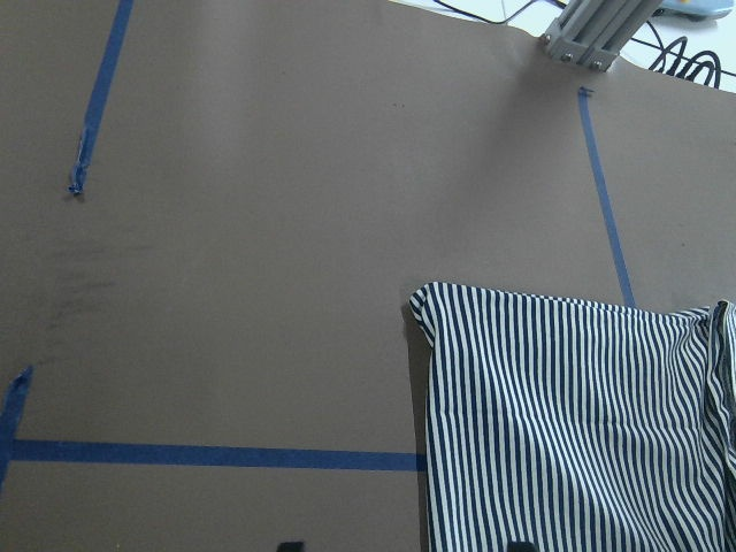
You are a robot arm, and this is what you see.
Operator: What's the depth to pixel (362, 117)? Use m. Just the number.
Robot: 0.415
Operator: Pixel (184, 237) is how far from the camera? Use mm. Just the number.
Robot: 332
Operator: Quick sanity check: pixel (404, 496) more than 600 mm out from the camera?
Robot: no
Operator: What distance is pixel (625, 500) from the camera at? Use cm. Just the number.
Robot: 33.5
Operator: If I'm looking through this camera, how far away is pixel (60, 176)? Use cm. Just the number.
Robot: 32.6
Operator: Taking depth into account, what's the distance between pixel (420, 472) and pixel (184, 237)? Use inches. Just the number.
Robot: 7.9
